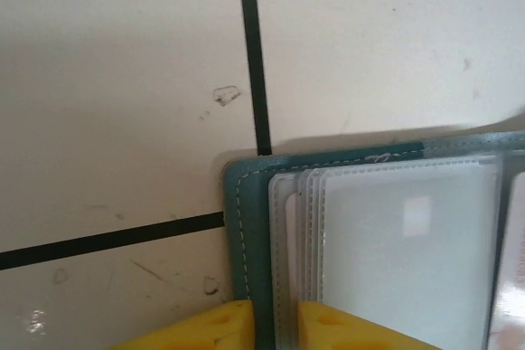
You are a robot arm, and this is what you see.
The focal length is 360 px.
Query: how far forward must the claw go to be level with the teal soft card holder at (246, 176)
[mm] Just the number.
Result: 11
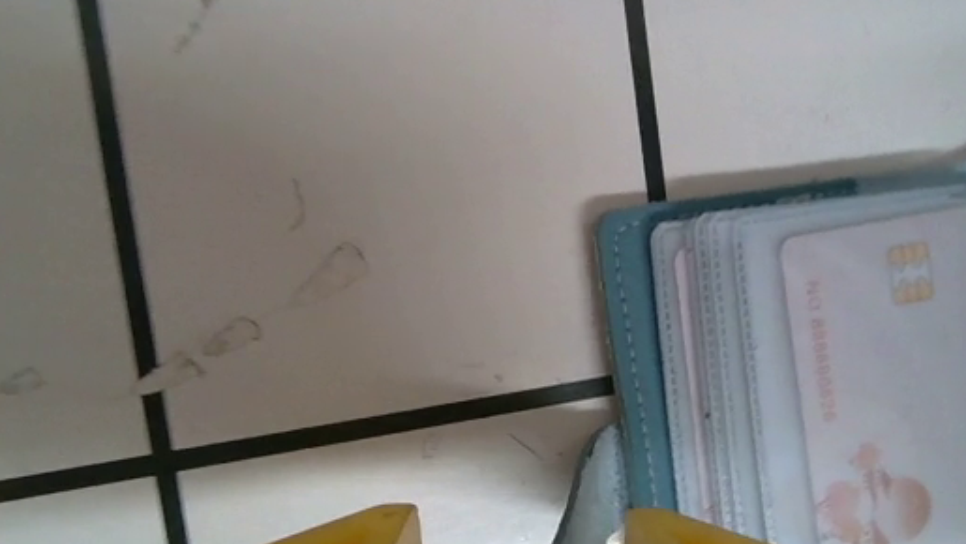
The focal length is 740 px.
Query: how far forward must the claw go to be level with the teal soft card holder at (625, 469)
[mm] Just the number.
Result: 45
